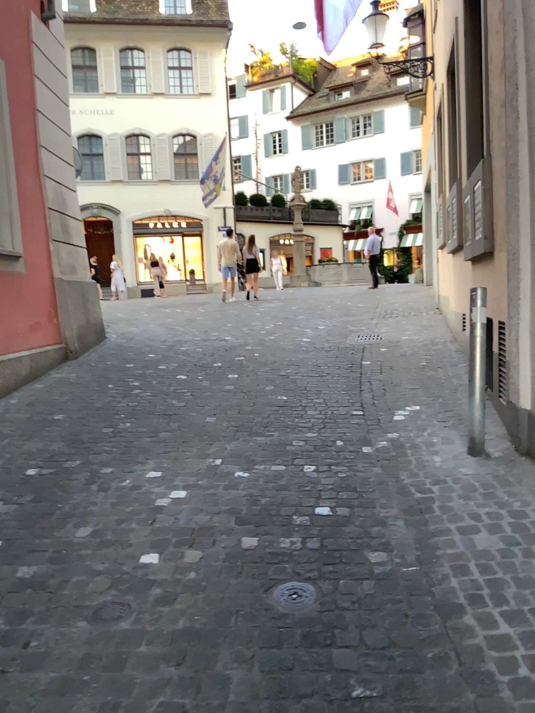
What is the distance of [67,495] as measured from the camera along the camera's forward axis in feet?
11.4

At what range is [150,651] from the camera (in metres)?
2.13

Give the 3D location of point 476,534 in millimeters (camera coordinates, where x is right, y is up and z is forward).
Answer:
(993, -880, 2797)

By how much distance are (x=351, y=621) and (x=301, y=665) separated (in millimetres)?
303

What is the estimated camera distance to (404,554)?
2.68 meters

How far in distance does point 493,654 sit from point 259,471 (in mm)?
1885

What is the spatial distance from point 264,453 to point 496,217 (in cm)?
238

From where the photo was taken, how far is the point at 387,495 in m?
3.28

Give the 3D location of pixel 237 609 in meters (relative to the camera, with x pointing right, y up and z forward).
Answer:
(-0.12, -1.04, 2.35)

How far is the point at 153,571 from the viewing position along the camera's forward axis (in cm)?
264

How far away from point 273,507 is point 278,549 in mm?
429

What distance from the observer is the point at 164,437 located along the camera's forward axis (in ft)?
14.4

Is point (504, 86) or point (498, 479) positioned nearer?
point (498, 479)

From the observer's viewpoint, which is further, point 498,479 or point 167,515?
point 498,479

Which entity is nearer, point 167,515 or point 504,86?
point 167,515

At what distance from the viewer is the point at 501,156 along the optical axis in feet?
13.1

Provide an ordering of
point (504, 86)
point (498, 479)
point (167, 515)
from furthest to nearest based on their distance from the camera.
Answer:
point (504, 86) → point (498, 479) → point (167, 515)

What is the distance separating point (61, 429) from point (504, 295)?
3483mm

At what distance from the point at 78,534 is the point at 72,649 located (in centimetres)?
88

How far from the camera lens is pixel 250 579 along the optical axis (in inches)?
101

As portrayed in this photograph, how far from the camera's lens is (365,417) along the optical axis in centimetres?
463

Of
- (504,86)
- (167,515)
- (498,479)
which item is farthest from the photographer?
(504,86)

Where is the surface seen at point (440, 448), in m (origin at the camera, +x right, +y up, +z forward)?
(1.14, -0.66, 3.89)
